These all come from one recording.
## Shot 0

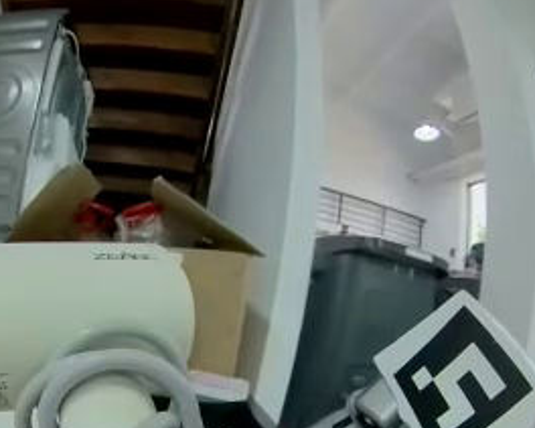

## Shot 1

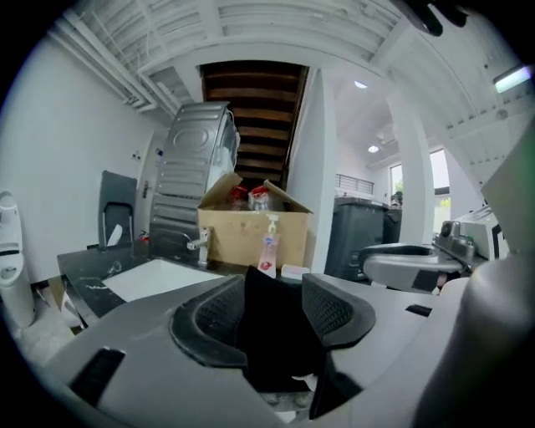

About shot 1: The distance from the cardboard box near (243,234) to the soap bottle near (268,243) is 13.8cm.
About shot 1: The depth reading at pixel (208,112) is 82.3cm.
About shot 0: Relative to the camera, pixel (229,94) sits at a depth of 217.2cm.
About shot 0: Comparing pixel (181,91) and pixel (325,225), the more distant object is pixel (325,225).
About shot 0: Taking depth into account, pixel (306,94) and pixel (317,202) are 35.4cm apart.
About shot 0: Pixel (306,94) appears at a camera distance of 107.5cm.
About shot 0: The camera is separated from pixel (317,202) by 99.3cm.
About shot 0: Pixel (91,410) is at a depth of 7.1cm.
